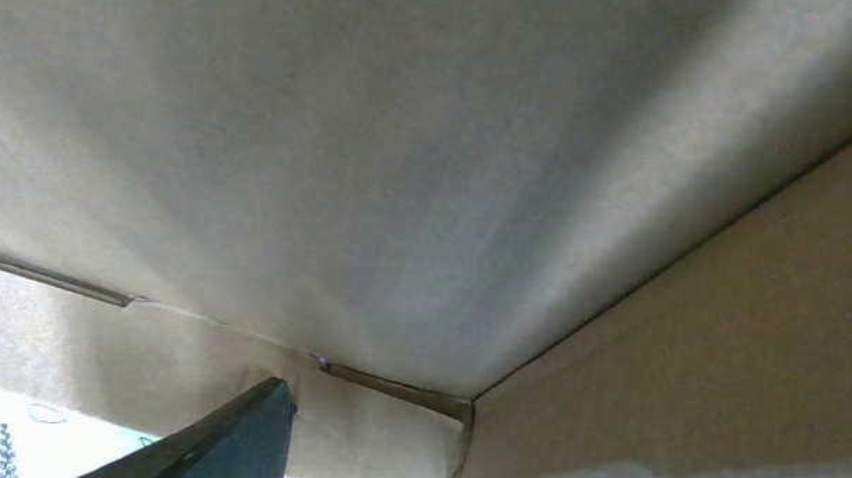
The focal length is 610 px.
Q: How much left-right adjustment before the fingers are lined up with the cardboard strip at (798, 366), in cm?
A: right by 3.4 cm
